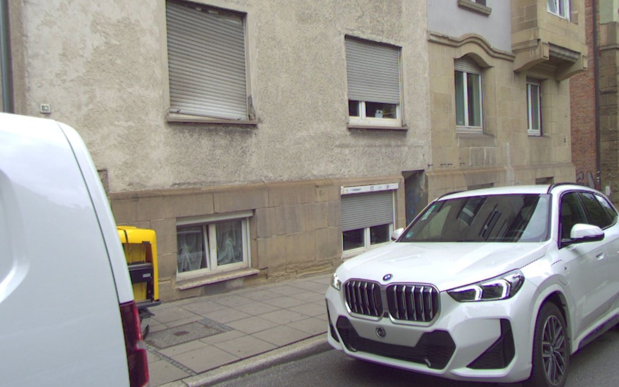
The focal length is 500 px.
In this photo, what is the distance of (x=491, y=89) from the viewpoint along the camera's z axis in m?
13.8

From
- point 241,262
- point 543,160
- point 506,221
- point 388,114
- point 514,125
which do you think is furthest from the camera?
point 543,160

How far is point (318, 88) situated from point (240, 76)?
5.58 ft

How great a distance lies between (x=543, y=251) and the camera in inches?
166

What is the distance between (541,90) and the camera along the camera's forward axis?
54.5ft

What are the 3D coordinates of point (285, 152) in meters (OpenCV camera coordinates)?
(-0.41, -0.66, 8.33)

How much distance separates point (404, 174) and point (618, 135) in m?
15.0

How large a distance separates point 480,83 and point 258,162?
27.6 feet

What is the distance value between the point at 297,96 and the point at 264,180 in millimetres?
1562

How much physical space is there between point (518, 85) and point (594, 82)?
9.39m

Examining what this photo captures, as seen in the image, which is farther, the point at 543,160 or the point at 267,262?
the point at 543,160

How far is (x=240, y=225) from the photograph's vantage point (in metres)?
7.92

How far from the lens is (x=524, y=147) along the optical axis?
15.1 metres

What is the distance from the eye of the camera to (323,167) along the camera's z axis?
896cm

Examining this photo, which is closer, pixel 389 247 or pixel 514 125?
pixel 389 247

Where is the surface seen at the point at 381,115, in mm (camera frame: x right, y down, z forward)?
(1455, -1544, 10413)

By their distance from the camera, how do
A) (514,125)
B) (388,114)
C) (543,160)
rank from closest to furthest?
1. (388,114)
2. (514,125)
3. (543,160)

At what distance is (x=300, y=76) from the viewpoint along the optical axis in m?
8.52

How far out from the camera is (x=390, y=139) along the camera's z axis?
10.4 m

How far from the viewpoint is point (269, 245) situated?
7.92 m

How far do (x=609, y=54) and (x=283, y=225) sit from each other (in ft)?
62.8

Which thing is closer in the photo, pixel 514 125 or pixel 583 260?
pixel 583 260

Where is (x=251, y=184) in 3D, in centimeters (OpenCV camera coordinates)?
(-92, -14, 772)
